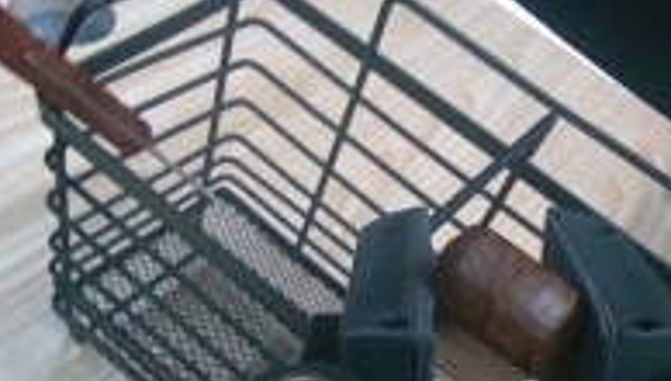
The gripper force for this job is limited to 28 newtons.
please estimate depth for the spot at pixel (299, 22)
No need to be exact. The spot at pixel (299, 22) sits 17 in from the camera.
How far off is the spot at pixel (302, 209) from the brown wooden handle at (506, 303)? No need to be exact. The spot at pixel (302, 209) lies at a distance from the brown wooden handle at (506, 303) of about 10 in.
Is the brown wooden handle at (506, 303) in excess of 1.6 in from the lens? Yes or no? Yes.
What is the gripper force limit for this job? The gripper force limit is 28 newtons.
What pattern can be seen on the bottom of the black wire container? a fine mesh pattern
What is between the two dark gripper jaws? a rounded brown object
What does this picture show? A black wire basket sits on a light wood-grain surface, with a brown-handled tool at the left and a dark gripper around a brown object at the right.
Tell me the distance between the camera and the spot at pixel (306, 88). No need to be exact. The spot at pixel (306, 88) has a depth from the camera of 16 in.
